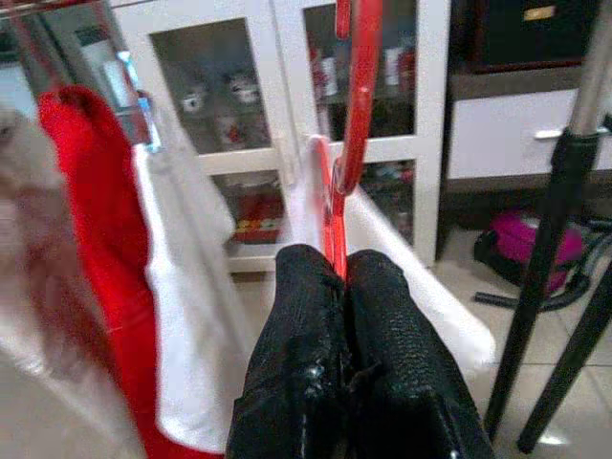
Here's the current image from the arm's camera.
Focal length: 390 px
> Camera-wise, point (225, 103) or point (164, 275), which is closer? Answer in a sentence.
Point (164, 275) is the nearer one.
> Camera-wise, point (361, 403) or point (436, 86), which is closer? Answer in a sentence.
Point (361, 403) is the nearer one.
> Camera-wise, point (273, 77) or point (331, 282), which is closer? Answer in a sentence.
Point (331, 282) is the nearer one.
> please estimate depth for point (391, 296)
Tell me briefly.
7.3 cm, roughly.
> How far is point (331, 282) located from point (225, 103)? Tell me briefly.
Roughly 99.9 cm.
